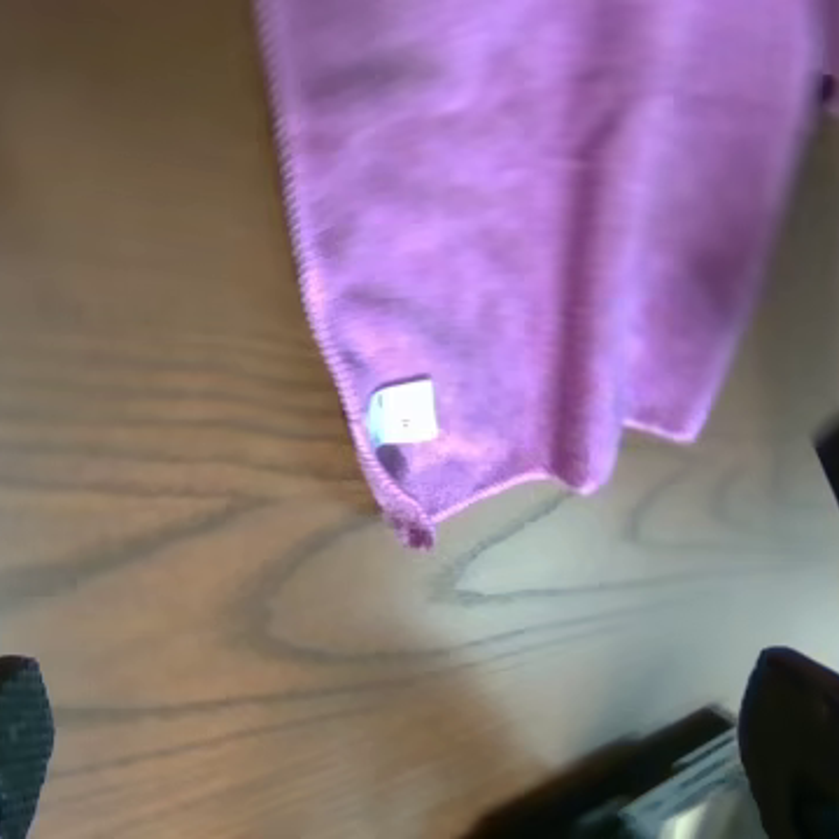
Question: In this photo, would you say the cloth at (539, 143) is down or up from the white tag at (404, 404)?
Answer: up

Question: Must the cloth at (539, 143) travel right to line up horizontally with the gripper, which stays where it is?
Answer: no

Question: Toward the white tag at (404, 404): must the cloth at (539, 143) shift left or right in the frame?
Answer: left

